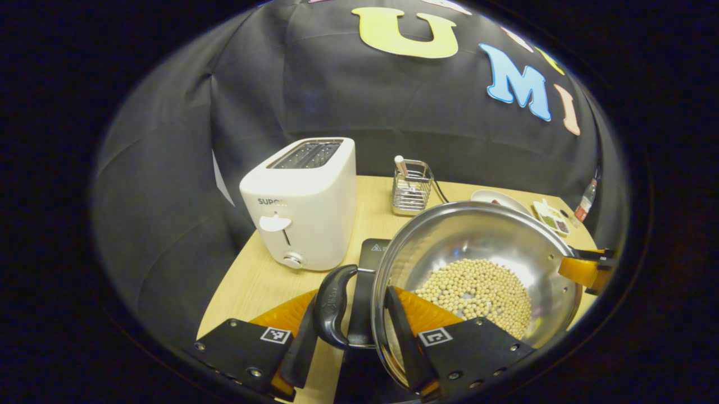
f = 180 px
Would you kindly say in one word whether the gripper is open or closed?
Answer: Open
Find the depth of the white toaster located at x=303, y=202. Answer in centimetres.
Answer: 19.2 centimeters
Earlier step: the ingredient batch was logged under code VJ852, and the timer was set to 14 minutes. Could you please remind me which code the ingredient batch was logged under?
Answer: Batch code VJ852
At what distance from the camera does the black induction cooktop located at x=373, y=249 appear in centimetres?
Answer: 25.9 centimeters
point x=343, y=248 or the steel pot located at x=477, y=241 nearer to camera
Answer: the steel pot located at x=477, y=241
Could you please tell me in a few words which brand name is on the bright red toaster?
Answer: The toaster is white, marked SUPOR.
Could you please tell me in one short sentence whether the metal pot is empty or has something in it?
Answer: The pot has many small, round, pale beige pieces in it.
